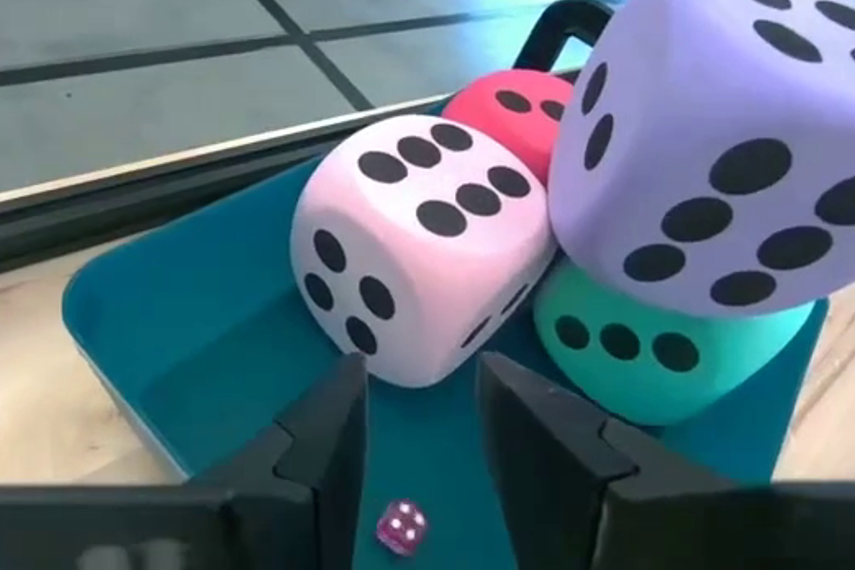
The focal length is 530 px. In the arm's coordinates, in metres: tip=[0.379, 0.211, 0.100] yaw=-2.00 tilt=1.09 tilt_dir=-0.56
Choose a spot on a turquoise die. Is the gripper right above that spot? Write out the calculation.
Turquoise die: at (664, 341)
Where the gripper would land: (336, 527)
Gap right in the image ≈ 0.111 m
Gap up in the image ≈ 0.057 m
Image right, in the arm's axes = (cos(yaw), sin(yaw)) = (cos(-2.00), sin(-2.00)) = (-0.416, -0.909)
Image up, in the arm's axes = (-sin(yaw), cos(yaw)) = (0.909, -0.416)
Move = gap right × image right + gap up × image up = 0.111 × (-0.416, -0.909) + 0.057 × (0.909, -0.416) = (0.006, -0.125) m
Goal = tip + move = (0.379, 0.211) + (0.006, -0.125) = (0.385, 0.086) m
Length of the move = √(0.006² + (-0.125)²) = 0.125 m
Lined up (within 0.02 m)? 0.125 ≥ 0.02, so no
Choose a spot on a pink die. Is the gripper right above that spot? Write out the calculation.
Pink die: at (416, 241)
Where the gripper would land: (336, 527)
Gap right in the image ≈ 0.007 m
Gap up in the image ≈ 0.062 m
Image right, in the arm's axes = (cos(yaw), sin(yaw)) = (cos(-2.00), sin(-2.00)) = (-0.416, -0.909)
Image up, in the arm's axes = (-sin(yaw), cos(yaw)) = (0.909, -0.416)
Move = gap right × image right + gap up × image up = 0.007 × (-0.416, -0.909) + 0.062 × (0.909, -0.416) = (0.053, -0.032) m
Goal = tip + move = (0.379, 0.211) + (0.053, -0.032) = (0.432, 0.179) m
Length of the move = √(0.053² + (-0.032)²) = 0.062 m
Lined up (within 0.02 m)? 0.062 ≥ 0.02, so no
